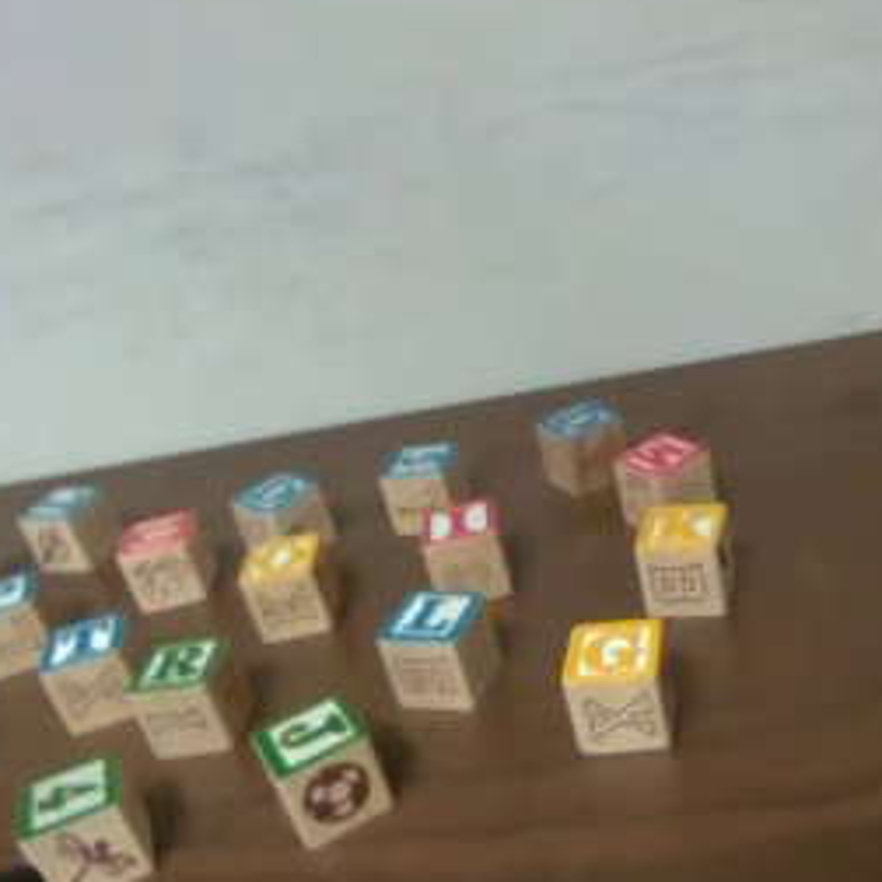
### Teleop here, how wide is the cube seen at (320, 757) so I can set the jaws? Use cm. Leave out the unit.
3.0

